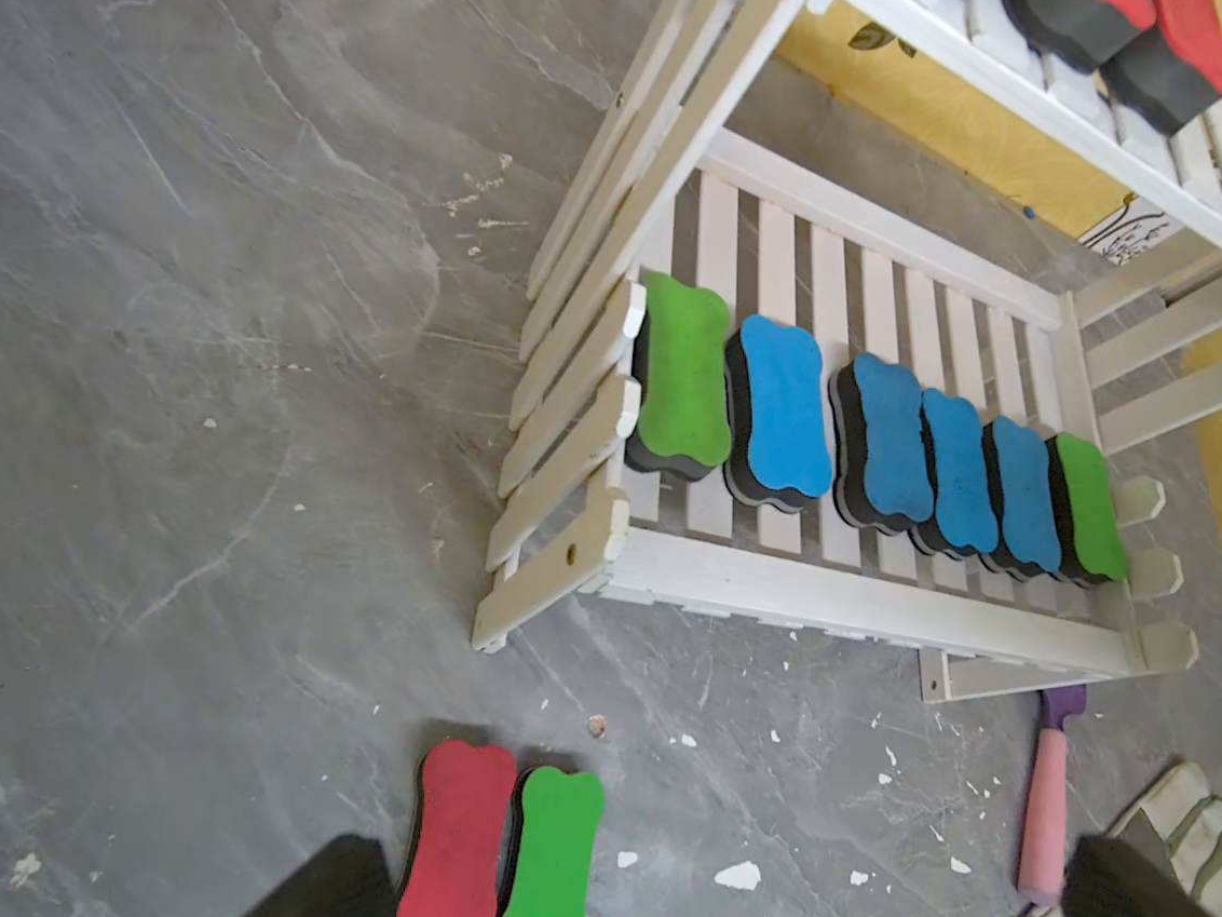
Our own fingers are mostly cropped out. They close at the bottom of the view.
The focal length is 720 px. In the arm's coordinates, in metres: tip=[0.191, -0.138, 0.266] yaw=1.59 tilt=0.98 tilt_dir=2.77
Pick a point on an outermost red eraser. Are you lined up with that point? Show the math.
Outermost red eraser: at (470, 773)
Going straight down, the gripper lands at: (407, 827)
Gap right in the image ≈ 0.019 m
Gap up in the image ≈ 0.020 m
Image right, in the arm's axes = (cos(yaw), sin(yaw)) = (cos(1.59), sin(1.59)) = (-0.019, 1.000)
Image up, in the arm's axes = (-sin(yaw), cos(yaw)) = (-1.000, -0.019)
Move = gap right · image right + gap up · image up = 0.019 · (-0.019, 1.000) + 0.020 · (-1.000, -0.019) = (-0.020, 0.019) m
New position = tip + move = (0.191, -0.138) + (-0.020, 0.019) = (0.171, -0.119) m
Length of the move = √((-0.020)² + 0.019²) = 0.028 m
Lined up (within 0.02 m)? 0.028 ≥ 0.02, so no
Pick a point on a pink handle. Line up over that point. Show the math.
Pink handle: at (1039, 881)
Going straight down, the gripper lands at: (407, 827)
Gap right in the image ≈ 0.369 m
Gap up in the image ≈ -0.034 m
Image right, in the arm's axes = (cos(yaw), sin(yaw)) = (cos(1.59), sin(1.59)) = (-0.019, 1.000)
Image up, in the arm's axes = (-sin(yaw), cos(yaw)) = (-1.000, -0.019)
Move = gap right · image right + gap up · image up = 0.369 · (-0.019, 1.000) + (-0.034) · (-1.000, -0.019) = (0.027, 0.370) m
New position = tip + move = (0.191, -0.138) + (0.027, 0.370) = (0.218, 0.232) m
Length of the move = √(0.027² + 0.370²) = 0.371 m
Already lined up (within 0.02 m)? 0.371 ≥ 0.02, so no
